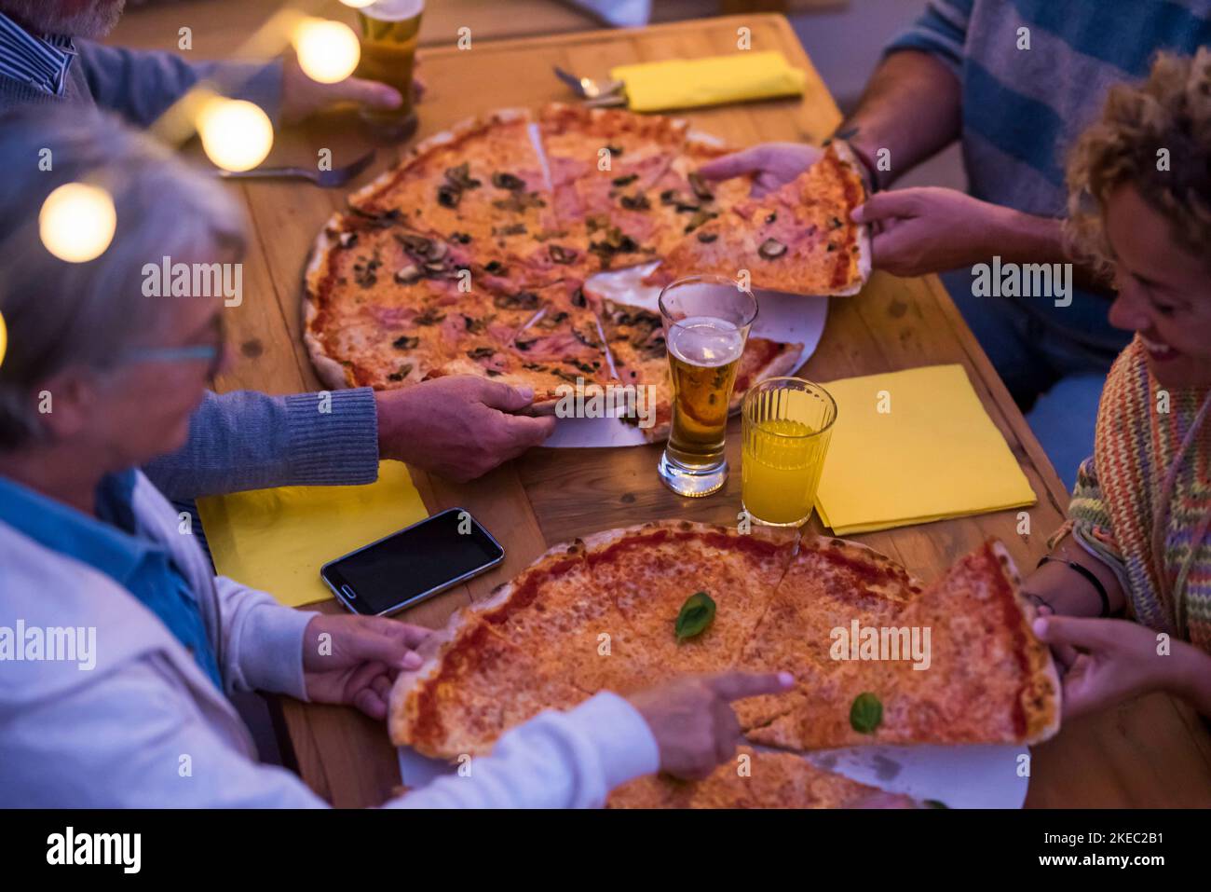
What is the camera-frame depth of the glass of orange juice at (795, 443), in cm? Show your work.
Edges: (797, 377), (761, 524)
Real size across the line of sight ≈ 27.9 cm
Size in pixels = √((797 - 761)² + (524 - 377)²) = 151 px
Focal length ≈ 1170 px
Depth = focal length × real size / size in pixels = 1170 × 27.9 / 151 = 216.2 cm
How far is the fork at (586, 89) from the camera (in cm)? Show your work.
Edges: (556, 77), (626, 93)
Real size across the line of sight ≈ 20.1 cm
Size in pixels = √((626 - 556)² + (93 - 77)²) = 72 px
Depth = focal length × real size / size in pixels = 1170 × 20.1 / 72 = 326.6 cm
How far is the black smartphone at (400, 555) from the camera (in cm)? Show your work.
Edges: (336, 600), (488, 531)
Real size across the line of sight ≈ 29.7 cm
Size in pixels = √((488 - 336)² + (600 - 531)²) = 167 px
Depth = focal length × real size / size in pixels = 1170 × 29.7 / 167 = 208.1 cm
